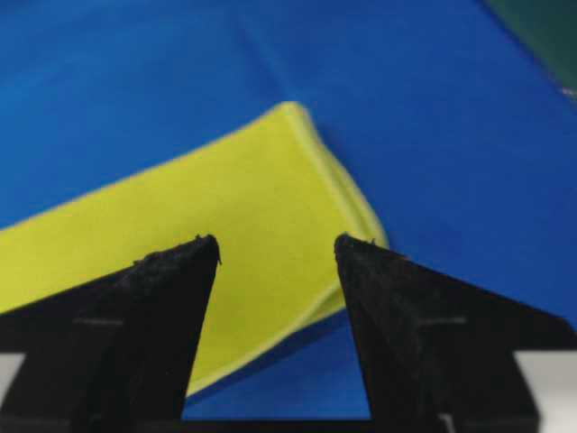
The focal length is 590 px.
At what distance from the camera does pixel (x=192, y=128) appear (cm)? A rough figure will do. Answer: 42 cm
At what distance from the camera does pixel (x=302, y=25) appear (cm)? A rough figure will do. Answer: 47 cm
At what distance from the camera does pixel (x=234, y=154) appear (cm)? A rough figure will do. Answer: 40 cm
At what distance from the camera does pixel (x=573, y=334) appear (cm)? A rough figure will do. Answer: 8 cm
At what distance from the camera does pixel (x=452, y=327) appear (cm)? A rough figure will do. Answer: 9 cm
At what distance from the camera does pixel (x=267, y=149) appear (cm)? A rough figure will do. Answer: 39 cm
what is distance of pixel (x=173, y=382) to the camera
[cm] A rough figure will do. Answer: 12 cm
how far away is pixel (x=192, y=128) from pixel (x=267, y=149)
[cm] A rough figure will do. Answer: 6 cm
